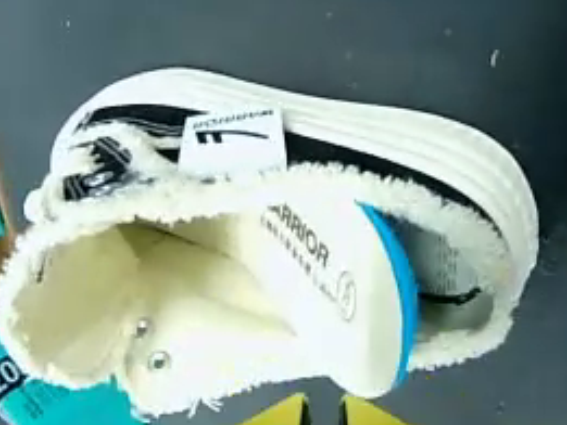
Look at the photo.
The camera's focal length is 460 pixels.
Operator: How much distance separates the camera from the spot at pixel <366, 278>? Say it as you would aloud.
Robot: twelve centimetres
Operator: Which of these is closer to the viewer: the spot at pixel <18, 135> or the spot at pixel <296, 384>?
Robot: the spot at pixel <296, 384>
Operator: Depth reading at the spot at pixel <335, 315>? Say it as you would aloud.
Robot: fourteen centimetres
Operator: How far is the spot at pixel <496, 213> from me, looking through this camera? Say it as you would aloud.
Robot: twelve centimetres
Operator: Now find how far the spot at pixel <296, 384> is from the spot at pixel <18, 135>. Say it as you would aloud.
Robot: thirty-seven centimetres
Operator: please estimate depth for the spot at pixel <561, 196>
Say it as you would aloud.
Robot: thirteen centimetres
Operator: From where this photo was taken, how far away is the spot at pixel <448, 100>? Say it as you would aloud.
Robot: fifteen centimetres
